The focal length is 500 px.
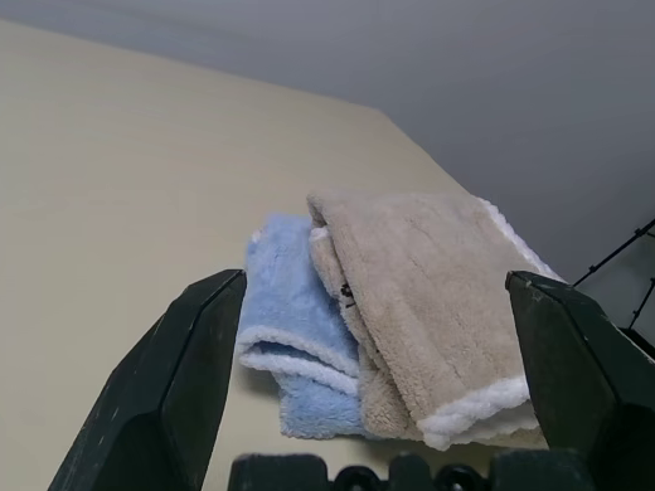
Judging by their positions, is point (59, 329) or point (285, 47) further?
point (285, 47)

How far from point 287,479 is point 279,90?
1016 millimetres

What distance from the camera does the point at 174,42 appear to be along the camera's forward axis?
1.152m

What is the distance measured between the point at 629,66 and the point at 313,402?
1625 millimetres

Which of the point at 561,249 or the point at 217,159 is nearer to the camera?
the point at 217,159

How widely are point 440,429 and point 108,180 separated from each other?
338 millimetres

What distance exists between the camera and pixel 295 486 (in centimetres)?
6.2

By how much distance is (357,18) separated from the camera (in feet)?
3.987

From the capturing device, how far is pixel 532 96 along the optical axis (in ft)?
4.687

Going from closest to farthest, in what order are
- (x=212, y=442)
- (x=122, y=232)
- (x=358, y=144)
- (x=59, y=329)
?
(x=212, y=442) → (x=59, y=329) → (x=122, y=232) → (x=358, y=144)

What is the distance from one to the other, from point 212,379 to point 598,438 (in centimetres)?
7.2

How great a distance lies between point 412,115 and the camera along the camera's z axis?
138.2 centimetres

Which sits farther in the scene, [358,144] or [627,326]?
[627,326]

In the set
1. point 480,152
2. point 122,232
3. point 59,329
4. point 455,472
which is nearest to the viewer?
point 455,472

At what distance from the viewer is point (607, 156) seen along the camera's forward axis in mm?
1601

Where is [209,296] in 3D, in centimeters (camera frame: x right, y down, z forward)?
(-2.6, 1.1, 10.7)

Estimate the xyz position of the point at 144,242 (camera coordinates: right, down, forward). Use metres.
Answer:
(-0.122, -0.002, 0.328)

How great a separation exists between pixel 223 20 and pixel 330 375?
3.707 ft

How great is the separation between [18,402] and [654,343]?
2.354 meters

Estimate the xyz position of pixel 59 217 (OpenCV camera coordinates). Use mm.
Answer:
(-179, -19, 328)

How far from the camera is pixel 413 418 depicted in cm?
17.2

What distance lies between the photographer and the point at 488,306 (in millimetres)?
219

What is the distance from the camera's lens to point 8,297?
24.4cm
